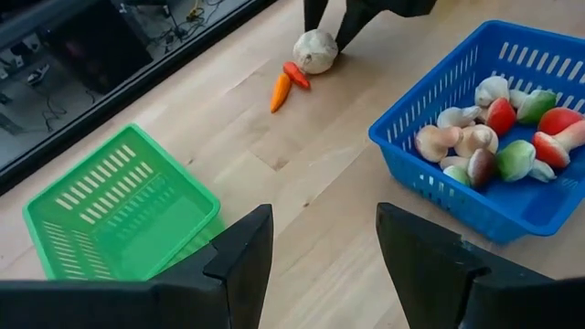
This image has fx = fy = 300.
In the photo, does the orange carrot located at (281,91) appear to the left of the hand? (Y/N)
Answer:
Y
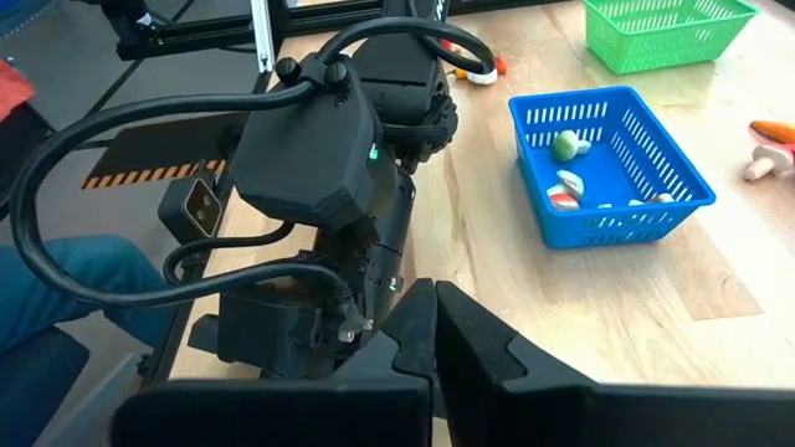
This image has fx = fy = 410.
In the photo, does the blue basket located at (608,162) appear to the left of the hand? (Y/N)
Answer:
N
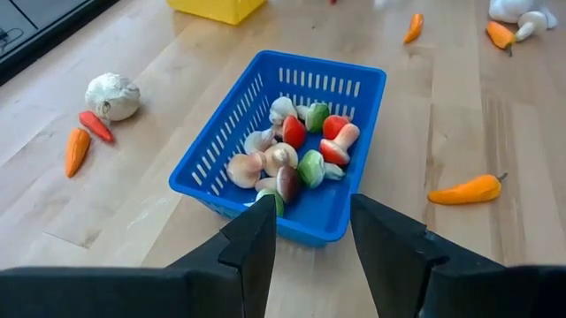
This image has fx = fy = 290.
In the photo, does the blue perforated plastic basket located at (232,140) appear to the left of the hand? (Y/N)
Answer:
Y
